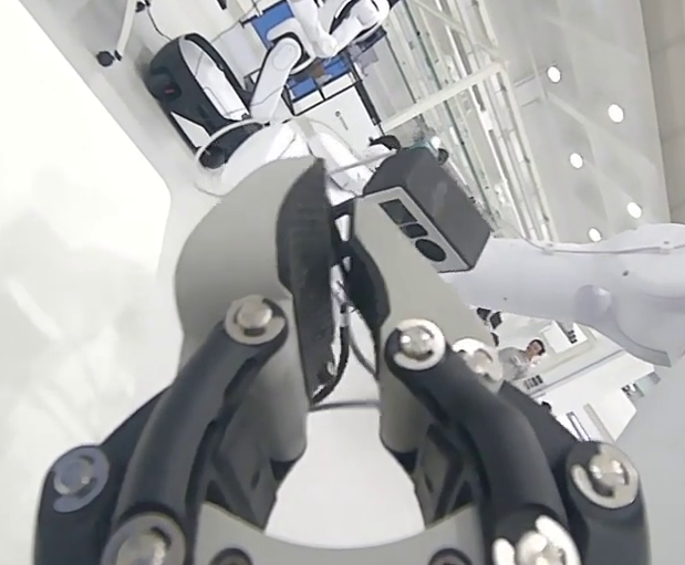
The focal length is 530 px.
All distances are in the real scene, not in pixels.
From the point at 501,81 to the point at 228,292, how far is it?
654.4 cm

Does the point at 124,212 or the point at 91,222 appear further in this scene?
the point at 124,212

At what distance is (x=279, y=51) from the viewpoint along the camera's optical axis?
264.4 centimetres

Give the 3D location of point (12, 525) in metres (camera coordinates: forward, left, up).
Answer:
(0.317, 0.189, -0.140)

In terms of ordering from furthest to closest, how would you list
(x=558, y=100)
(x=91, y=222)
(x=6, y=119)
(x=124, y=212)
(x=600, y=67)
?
(x=558, y=100) → (x=600, y=67) → (x=124, y=212) → (x=91, y=222) → (x=6, y=119)

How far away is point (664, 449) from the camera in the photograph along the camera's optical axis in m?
0.399

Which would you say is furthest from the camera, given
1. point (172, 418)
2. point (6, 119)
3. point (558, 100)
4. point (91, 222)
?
point (558, 100)

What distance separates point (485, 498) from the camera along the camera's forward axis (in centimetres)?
7.2

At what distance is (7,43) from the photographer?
505 mm

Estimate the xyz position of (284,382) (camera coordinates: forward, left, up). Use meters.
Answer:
(0.092, 0.010, -0.017)

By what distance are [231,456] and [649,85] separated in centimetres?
584.8

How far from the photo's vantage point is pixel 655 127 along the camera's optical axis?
16.343ft

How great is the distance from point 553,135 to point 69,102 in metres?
6.434

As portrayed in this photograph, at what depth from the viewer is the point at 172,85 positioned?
8.396ft

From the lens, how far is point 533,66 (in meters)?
5.880

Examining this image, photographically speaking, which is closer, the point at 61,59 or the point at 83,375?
the point at 83,375

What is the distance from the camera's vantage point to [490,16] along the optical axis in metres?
5.579

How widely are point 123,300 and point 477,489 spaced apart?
502 millimetres

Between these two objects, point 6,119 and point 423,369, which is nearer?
point 423,369

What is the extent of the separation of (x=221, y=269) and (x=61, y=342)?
1.223ft

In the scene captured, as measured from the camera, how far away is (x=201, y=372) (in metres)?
0.085

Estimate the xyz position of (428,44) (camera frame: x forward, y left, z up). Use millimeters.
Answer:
(5919, -1030, 2801)

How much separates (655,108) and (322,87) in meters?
3.188
